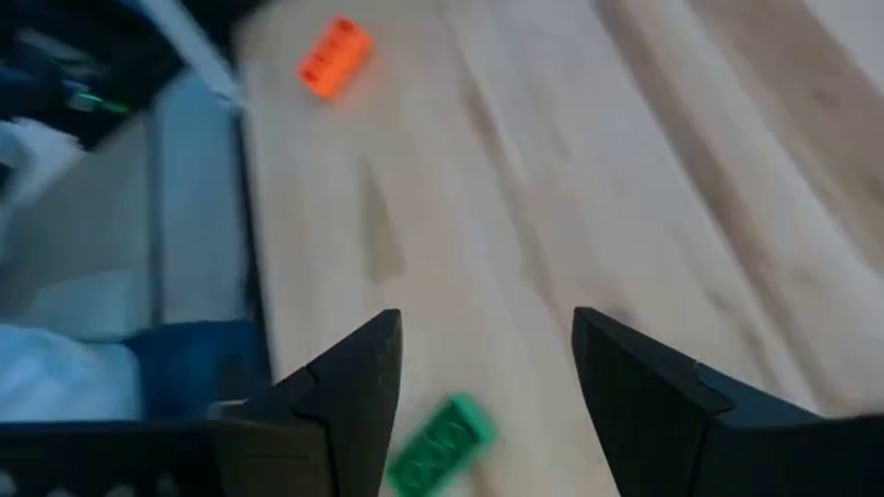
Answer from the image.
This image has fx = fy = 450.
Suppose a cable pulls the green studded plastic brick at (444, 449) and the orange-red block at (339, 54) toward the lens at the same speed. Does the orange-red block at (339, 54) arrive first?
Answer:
No.
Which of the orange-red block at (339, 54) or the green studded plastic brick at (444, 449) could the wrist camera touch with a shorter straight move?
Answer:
The green studded plastic brick.
